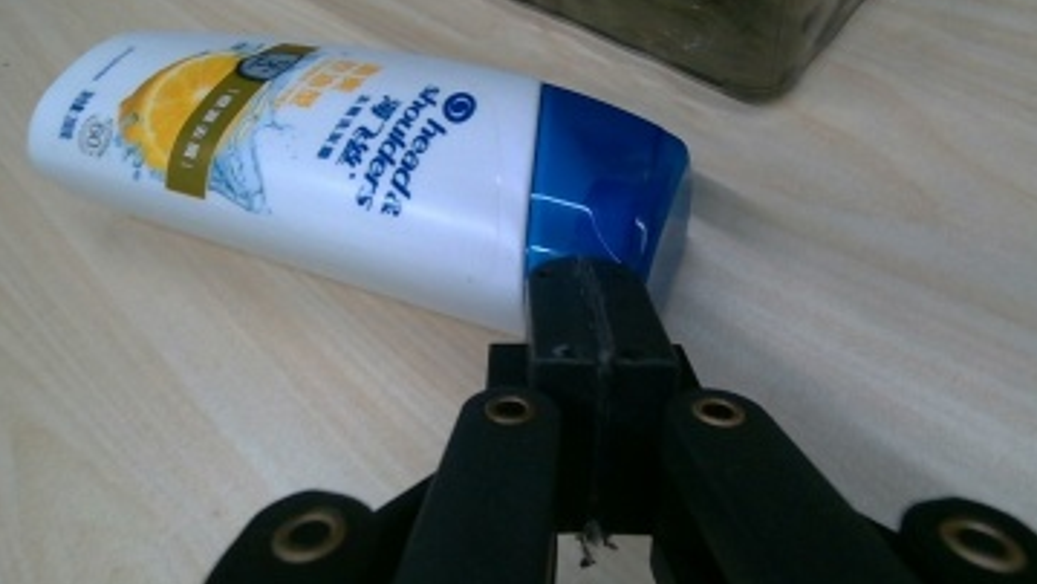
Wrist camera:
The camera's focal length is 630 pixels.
Which of the two, the bottle at (411, 174) or the blue cap at (608, 189), is further from the camera?
[A] the bottle
[B] the blue cap
-> A
Would a 16 mm slot accommodate the blue cap at (608, 189) widthwise?
[A] No
[B] Yes
-> A
